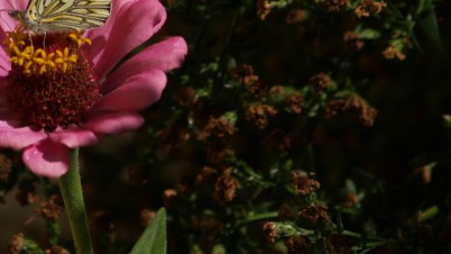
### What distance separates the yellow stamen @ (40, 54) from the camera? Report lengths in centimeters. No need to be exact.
46 cm

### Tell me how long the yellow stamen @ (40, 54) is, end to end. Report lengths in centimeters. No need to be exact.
2 cm

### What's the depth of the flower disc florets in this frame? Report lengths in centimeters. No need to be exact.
45 cm

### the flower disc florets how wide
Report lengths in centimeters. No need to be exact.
2 cm

